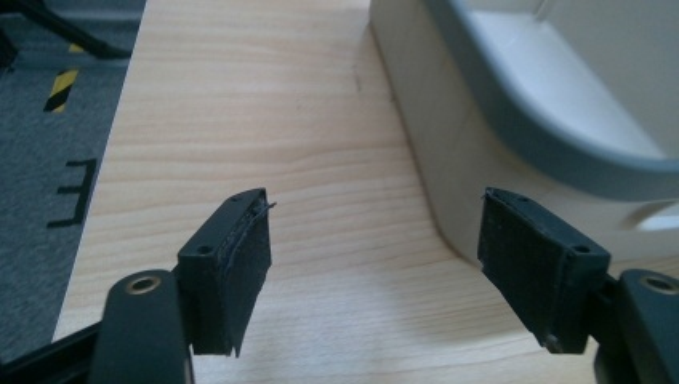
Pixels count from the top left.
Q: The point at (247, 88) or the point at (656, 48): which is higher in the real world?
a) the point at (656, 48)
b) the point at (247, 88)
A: a
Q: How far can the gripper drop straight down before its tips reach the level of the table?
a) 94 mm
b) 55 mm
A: b
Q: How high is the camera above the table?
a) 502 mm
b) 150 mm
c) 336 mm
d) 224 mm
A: b
